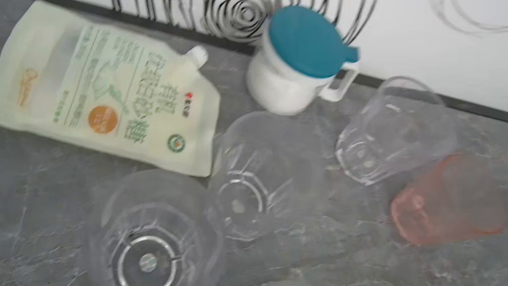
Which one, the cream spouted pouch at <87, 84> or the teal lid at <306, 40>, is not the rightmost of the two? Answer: the cream spouted pouch
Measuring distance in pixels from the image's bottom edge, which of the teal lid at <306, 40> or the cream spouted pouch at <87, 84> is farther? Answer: the teal lid
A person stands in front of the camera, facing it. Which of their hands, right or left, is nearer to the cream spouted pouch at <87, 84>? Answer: right
